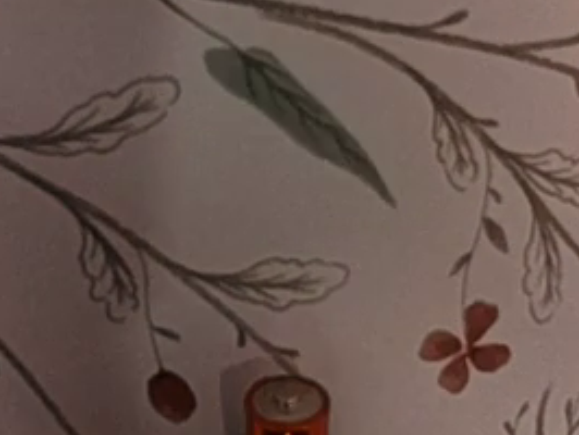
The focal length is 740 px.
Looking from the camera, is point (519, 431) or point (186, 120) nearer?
point (186, 120)

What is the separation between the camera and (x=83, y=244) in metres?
0.086

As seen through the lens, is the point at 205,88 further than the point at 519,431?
No

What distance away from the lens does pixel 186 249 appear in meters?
0.089

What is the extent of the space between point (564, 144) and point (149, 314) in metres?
0.060

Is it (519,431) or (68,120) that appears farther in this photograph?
(519,431)

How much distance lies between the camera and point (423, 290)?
0.099m

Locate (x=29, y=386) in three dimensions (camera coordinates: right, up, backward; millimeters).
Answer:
(-33, -22, -90)

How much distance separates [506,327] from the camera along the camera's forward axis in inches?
4.13

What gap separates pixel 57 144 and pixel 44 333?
2.4cm

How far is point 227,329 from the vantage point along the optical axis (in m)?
0.094

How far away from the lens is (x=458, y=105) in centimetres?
9.2

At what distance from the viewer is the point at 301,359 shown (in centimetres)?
9.8

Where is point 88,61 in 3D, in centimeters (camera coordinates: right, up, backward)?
(-2.2, 1.7, -7.9)

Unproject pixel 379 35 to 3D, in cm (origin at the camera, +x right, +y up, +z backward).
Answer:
(1.1, 2.2, -8.6)

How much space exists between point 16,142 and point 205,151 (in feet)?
0.072

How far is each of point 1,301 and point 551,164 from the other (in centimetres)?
7.4

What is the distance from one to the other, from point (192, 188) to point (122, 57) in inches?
0.68

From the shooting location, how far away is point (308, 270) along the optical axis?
0.308 ft

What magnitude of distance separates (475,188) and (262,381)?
0.123 feet

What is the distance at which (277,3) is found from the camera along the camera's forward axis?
0.082 m
